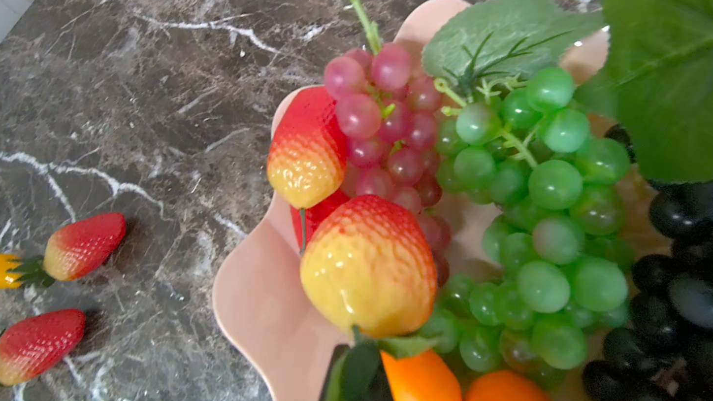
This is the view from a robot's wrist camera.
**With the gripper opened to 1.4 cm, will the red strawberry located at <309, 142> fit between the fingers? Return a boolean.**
False

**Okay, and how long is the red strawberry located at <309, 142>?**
5.9 cm.

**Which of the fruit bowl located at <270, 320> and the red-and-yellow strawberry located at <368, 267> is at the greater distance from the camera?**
The fruit bowl.

